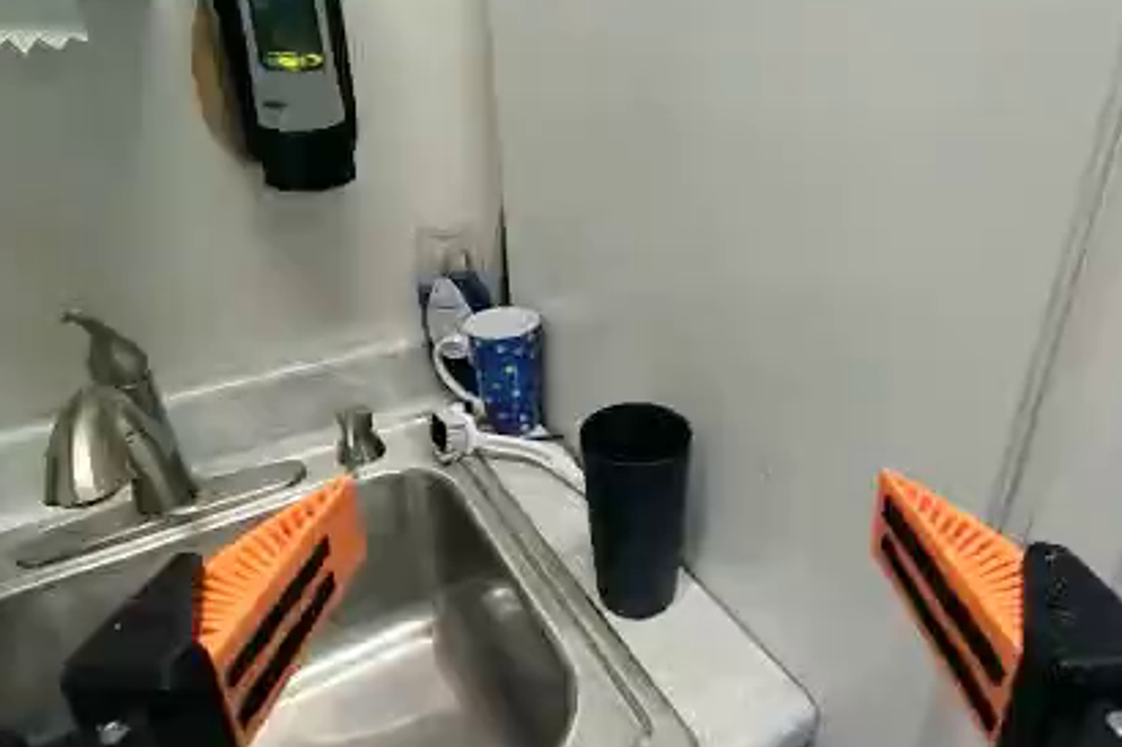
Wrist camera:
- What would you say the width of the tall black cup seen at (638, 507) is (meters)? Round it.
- 0.07 meters.
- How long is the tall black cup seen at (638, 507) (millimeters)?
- 180 millimeters.
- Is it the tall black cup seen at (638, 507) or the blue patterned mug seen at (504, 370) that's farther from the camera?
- The blue patterned mug.
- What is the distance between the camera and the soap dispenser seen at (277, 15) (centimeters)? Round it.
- 58 centimeters.
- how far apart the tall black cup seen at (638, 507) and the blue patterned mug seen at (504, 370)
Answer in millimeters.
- 306 millimeters.
